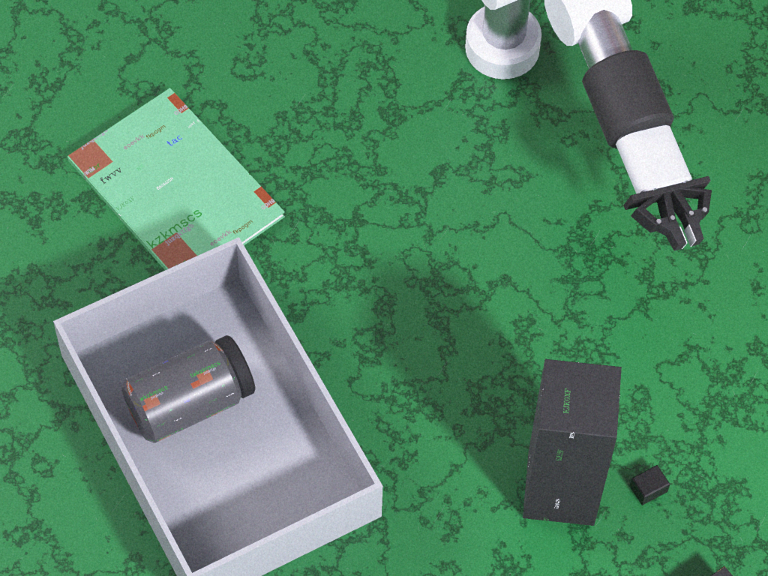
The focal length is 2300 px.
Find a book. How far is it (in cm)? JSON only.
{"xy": [174, 182], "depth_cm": 236.8}
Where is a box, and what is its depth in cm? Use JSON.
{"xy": [571, 441], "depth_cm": 204.2}
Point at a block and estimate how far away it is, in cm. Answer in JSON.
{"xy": [649, 484], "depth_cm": 220.6}
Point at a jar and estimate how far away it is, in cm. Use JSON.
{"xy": [187, 388], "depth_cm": 219.5}
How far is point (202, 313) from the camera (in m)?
2.31
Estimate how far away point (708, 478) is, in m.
2.23
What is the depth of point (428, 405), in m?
2.27
